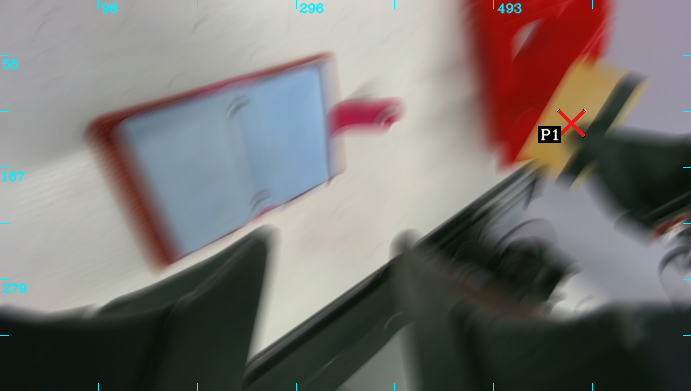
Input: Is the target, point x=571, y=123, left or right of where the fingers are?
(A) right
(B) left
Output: (A)
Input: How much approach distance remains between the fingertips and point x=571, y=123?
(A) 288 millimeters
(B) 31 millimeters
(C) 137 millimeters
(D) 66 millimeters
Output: (C)
